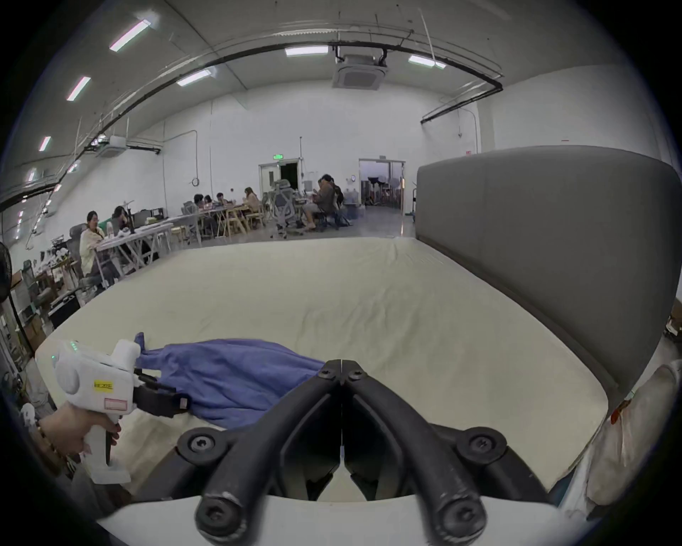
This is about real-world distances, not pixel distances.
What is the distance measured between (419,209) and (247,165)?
6.831 meters

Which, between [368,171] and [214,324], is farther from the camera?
[368,171]

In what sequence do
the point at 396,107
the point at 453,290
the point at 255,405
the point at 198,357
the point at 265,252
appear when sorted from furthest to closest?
the point at 396,107 → the point at 265,252 → the point at 453,290 → the point at 198,357 → the point at 255,405

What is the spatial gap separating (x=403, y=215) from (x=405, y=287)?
689.2 cm

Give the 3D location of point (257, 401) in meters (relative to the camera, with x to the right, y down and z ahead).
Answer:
(-0.123, 0.188, 0.241)

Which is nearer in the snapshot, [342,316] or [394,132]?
[342,316]

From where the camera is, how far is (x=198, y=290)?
2.157ft

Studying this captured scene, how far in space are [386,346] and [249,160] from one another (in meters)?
7.505

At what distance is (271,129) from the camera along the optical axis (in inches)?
216.19

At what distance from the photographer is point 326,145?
5.924 m

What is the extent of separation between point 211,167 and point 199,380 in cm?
806.2

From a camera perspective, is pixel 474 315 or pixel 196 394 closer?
pixel 196 394

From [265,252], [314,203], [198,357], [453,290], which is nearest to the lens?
[198,357]

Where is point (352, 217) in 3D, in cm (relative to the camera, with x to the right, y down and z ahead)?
(34.4, -166.1, 588.8)

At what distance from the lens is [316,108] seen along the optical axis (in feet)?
17.590

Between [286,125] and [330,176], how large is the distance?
337.3 cm

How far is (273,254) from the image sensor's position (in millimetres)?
1070

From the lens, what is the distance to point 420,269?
2.623ft

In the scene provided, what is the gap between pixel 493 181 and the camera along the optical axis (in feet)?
1.796

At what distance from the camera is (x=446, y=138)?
19.452 ft

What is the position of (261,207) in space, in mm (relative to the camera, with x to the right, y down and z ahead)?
(-2269, -1881, 5295)

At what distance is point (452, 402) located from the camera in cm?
25.5

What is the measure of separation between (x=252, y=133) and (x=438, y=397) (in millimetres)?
7913
